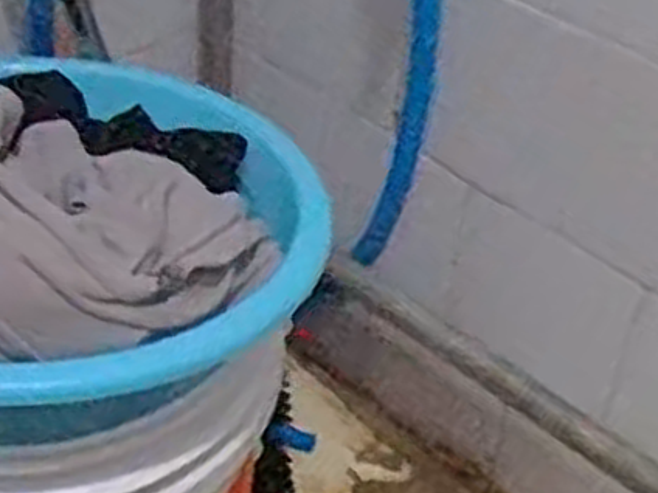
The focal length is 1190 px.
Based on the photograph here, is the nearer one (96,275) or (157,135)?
(96,275)

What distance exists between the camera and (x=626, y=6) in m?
0.779

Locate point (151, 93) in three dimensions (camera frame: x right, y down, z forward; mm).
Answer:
(-118, -101, 787)

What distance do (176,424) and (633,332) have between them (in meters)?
0.380

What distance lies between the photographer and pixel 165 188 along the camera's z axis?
0.618 meters

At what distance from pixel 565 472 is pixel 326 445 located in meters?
0.211

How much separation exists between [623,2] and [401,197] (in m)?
0.234

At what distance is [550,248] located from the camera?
88.7cm

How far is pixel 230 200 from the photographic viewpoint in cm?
64.0

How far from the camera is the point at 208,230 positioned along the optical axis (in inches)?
23.42

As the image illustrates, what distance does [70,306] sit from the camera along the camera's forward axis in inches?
20.75

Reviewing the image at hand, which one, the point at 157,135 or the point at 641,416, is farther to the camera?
the point at 641,416

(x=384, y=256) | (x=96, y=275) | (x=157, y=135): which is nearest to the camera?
(x=96, y=275)

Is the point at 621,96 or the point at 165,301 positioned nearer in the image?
the point at 165,301

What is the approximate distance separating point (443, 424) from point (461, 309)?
4.32 inches

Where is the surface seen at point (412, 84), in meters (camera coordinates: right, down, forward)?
(0.059, -0.117, 0.884)

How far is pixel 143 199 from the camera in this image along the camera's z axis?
1.967ft

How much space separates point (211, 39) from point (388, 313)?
0.266 meters

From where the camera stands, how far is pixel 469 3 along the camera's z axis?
32.69 inches

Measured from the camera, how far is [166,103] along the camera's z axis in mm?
789

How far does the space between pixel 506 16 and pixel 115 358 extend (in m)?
0.411

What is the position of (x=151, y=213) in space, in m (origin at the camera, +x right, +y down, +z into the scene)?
(-0.088, -0.017, 0.588)

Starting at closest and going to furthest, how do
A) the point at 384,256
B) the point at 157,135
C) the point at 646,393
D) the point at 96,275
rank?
the point at 96,275 < the point at 157,135 < the point at 646,393 < the point at 384,256
